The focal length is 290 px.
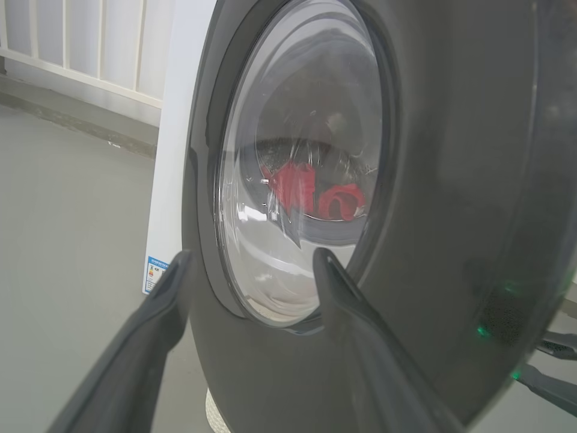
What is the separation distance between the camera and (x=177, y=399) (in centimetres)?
47.1

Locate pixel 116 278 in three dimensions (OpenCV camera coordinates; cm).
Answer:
(-37.9, 13.8, 60.8)

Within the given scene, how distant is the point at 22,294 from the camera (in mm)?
487

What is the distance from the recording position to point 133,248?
70.4 cm

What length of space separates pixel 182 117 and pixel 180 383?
18.02 inches

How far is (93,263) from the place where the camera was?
2.014 ft

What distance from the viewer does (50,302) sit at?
0.501m

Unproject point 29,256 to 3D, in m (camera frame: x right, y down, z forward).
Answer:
(-0.551, 0.084, 0.557)

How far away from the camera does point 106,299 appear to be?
0.558m

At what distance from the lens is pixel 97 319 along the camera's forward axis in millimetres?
514

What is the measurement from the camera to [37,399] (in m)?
0.374

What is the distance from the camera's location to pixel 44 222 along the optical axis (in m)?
0.646

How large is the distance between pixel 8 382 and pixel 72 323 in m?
0.128

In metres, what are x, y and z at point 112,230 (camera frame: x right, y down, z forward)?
(-0.461, 0.035, 0.724)
